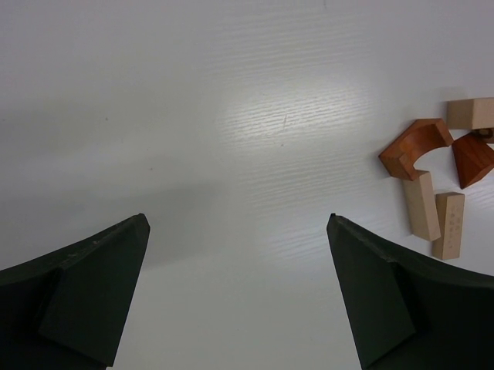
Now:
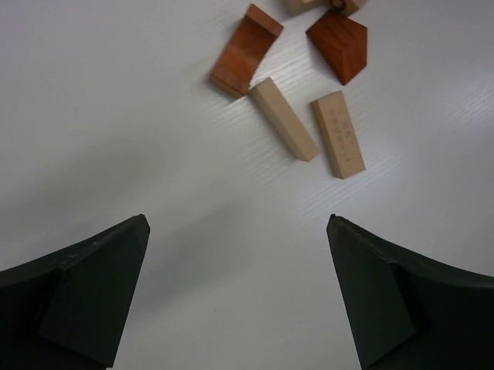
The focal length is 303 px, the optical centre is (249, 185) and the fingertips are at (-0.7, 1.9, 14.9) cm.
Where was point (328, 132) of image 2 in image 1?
[445, 221]
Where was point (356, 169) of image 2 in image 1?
[452, 256]
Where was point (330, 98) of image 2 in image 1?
[456, 197]
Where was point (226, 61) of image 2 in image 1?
[401, 148]
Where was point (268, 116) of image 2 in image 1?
[410, 196]
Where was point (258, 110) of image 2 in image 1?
[402, 190]
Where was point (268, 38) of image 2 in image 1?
[436, 144]
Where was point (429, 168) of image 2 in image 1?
out of view
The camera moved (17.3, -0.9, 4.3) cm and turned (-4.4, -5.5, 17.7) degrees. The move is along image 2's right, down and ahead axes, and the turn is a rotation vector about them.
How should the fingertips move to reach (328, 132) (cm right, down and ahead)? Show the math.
Match in image 1: (445, 221)
Lens distortion: small
With the camera's turn undone = (445, 221) rotated by (4.4, 5.5, -17.7) degrees = (487, 129)
Parallax in x = 487 - 328 = 159 px
Pixels from centre = 487 - 249 = 238 px
Depth = (focal length * move right - pixels from centre * move ahead) / parallax = (303 * 17.3 - 238 * 4.3) / 159 = (5241.9 - 1023.4) / 159 = 4218.5 / 159 = 26.5 cm
Right of the camera = (x - centre x) * depth / focal length = (328 - 249) * 26.5 / 303 = 6.9 cm
Down from the camera = (y - centre y) * depth / focal length = (132 - 185) * 26.5 / 303 = -4.6 cm
From the fingertips = (right, down, depth) - fingertips = (6.9, -4.6, 26.5) - (-0.7, 1.9, 14.9) = (7.6, -6.5, 11.6) cm
Would the fingertips close on that exact spot? no
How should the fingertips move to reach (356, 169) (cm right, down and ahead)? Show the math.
Match in image 1: (452, 256)
Lens distortion: small
With the camera's turn undone = (452, 256) rotated by (4.4, 5.5, -17.7) degrees = (505, 163)
Parallax in x = 505 - 356 = 149 px
Pixels from centre = 505 - 249 = 256 px
Depth = (focal length * move right - pixels from centre * move ahead) / parallax = (303 * 17.3 - 256 * 4.3) / 149 = (5241.9 - 1100.8) / 149 = 4141.1 / 149 = 27.8 cm
Right of the camera = (x - centre x) * depth / focal length = (356 - 249) * 27.8 / 303 = 9.8 cm
Down from the camera = (y - centre y) * depth / focal length = (169 - 185) * 27.8 / 303 = -1.5 cm
From the fingertips = (right, down, depth) - fingertips = (9.8, -1.5, 27.8) - (-0.7, 1.9, 14.9) = (10.5, -3.4, 12.9) cm
Would the fingertips close on that exact spot? no
